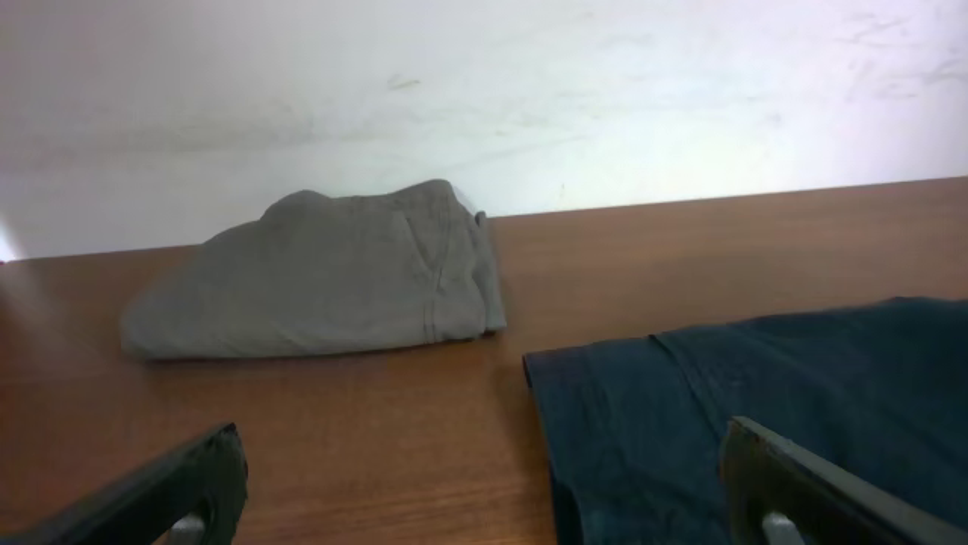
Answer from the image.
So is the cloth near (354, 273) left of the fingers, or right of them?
Left.
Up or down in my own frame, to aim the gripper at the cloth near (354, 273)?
Down.
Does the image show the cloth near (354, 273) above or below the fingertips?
Above.
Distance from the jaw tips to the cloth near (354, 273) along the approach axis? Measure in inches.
~13.5in.
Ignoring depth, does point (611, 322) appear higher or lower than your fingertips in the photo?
Higher.
